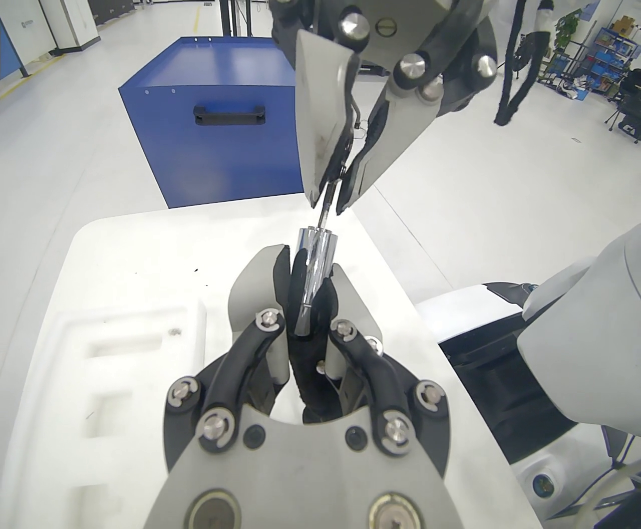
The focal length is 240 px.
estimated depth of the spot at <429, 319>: 70.1 cm
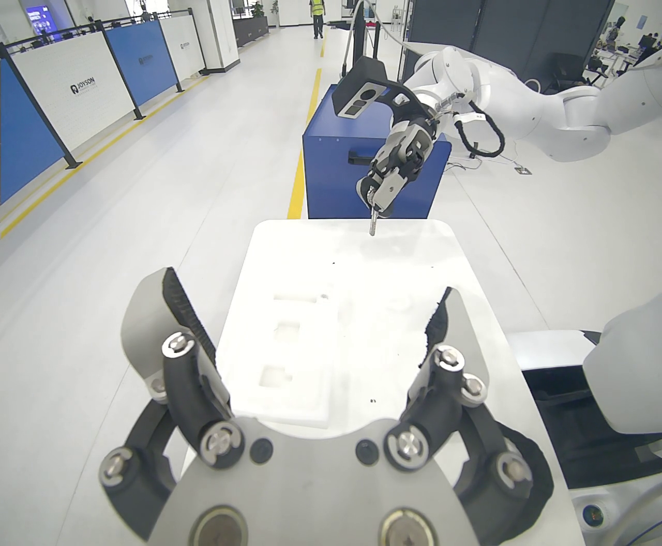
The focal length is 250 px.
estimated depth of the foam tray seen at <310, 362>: 45.1 cm
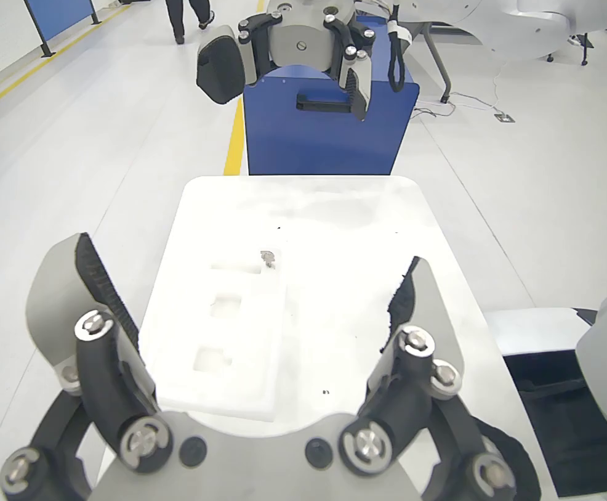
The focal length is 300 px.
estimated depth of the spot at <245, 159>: 182.0 cm
